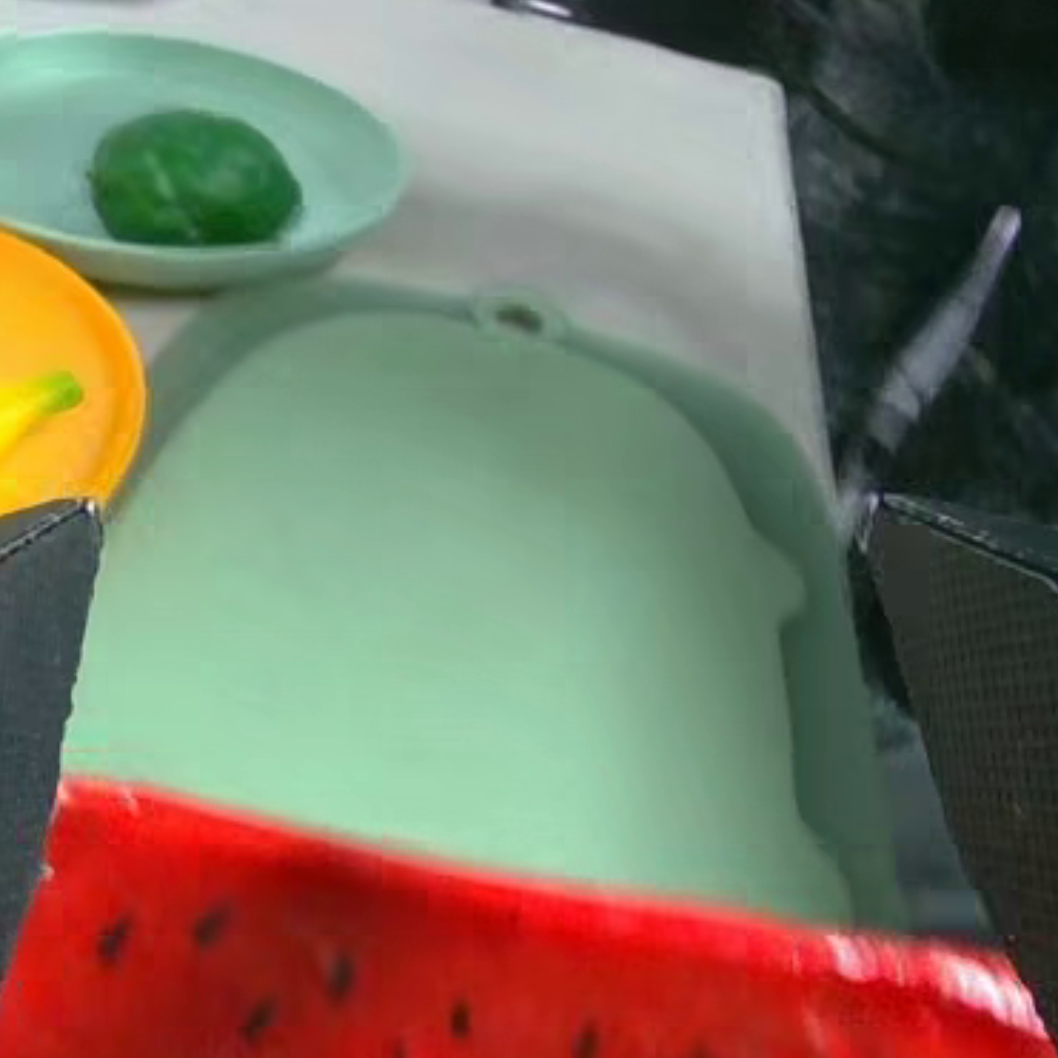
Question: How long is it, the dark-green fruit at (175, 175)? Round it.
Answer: I'd put the dark-green fruit at (175, 175) at 7 centimeters.

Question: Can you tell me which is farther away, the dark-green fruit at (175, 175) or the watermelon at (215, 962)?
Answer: the dark-green fruit

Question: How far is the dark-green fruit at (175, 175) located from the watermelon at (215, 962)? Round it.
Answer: Roughly 29 centimeters.

